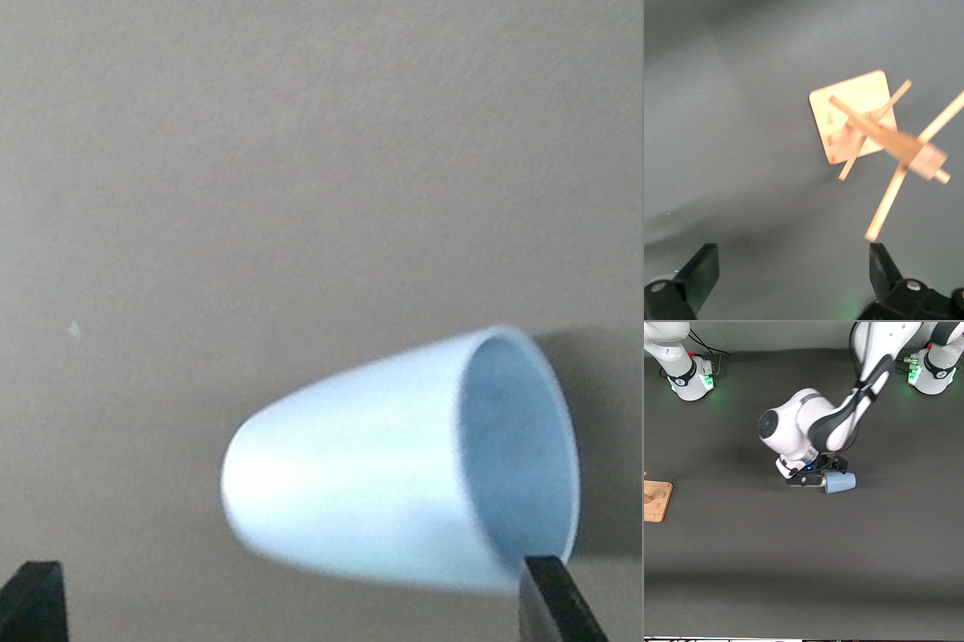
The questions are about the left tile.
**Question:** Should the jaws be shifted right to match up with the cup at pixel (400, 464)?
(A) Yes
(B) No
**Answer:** (A) Yes

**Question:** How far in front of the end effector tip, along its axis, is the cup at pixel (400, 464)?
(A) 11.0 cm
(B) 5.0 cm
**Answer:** (B) 5.0 cm

